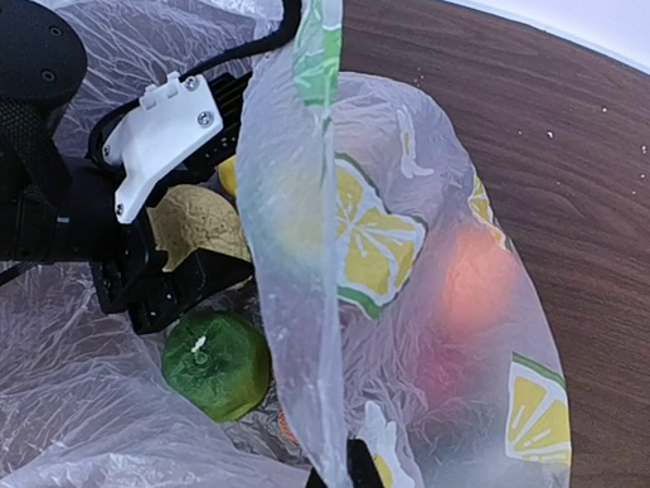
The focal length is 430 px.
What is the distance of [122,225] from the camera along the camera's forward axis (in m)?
0.20

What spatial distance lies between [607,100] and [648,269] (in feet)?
0.63

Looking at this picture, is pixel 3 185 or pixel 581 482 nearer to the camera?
pixel 3 185

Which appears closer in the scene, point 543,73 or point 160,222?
point 160,222

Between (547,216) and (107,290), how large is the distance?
1.080 ft

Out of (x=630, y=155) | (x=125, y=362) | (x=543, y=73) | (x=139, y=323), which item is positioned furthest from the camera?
(x=543, y=73)

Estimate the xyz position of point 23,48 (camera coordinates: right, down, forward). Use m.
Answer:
(-0.103, -0.064, 0.109)

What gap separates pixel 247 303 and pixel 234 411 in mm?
80

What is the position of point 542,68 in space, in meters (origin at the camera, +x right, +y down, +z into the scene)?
(0.231, -0.186, 0.389)

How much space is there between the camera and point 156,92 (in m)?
0.19

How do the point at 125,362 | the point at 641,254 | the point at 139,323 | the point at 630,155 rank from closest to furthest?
the point at 139,323 < the point at 125,362 < the point at 641,254 < the point at 630,155

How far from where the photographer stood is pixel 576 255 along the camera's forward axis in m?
0.31

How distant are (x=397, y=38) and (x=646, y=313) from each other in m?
0.36

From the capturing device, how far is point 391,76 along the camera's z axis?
1.285ft

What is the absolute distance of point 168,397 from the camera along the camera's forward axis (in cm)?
25.5

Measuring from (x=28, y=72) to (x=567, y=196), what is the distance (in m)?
0.38

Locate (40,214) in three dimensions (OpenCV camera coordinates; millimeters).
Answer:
(-132, -12, 168)

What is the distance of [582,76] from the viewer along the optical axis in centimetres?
38.4

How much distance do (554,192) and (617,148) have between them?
10.2cm

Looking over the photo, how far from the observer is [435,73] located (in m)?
0.39

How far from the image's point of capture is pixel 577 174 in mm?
338

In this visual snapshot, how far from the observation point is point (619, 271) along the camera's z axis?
301 millimetres

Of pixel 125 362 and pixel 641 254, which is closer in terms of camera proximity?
pixel 125 362
